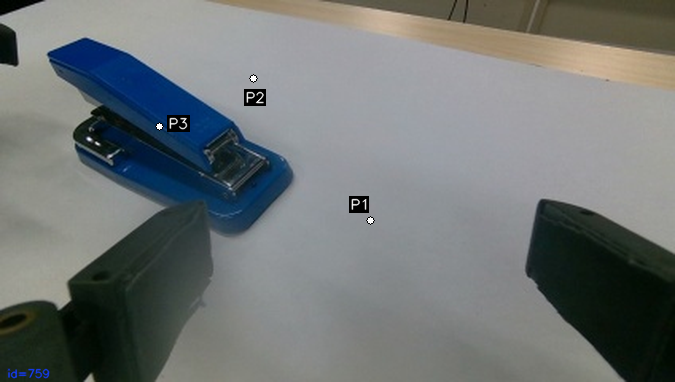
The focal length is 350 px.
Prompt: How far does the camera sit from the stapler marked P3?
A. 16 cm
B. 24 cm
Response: A

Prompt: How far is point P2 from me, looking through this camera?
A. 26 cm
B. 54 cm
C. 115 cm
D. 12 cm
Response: A

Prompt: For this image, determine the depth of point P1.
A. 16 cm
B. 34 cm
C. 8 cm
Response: A

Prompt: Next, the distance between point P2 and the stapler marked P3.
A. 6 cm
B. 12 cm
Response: B

